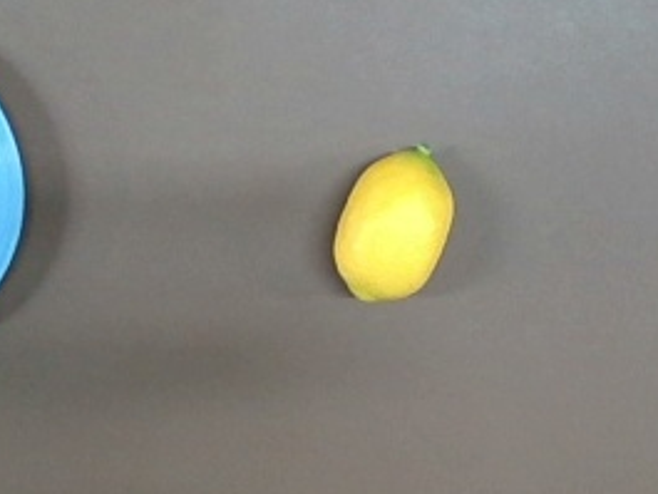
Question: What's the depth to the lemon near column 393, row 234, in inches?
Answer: 20.4 in

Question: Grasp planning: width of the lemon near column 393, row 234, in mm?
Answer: 58 mm

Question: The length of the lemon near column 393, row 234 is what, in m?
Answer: 0.090 m

